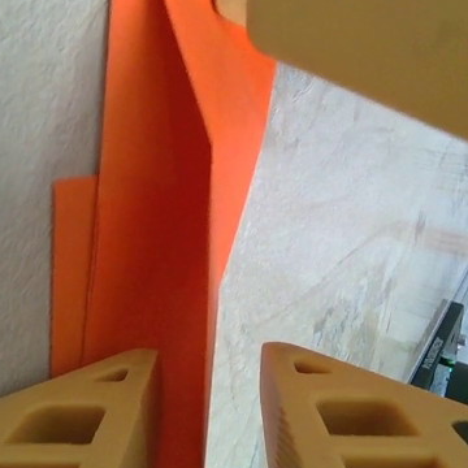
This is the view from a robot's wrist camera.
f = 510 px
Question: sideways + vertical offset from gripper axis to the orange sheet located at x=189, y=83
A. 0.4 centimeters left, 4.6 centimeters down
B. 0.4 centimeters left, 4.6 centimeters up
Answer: B

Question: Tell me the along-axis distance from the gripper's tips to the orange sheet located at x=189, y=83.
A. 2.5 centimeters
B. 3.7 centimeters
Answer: A

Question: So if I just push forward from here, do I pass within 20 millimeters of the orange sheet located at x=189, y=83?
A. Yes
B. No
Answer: B

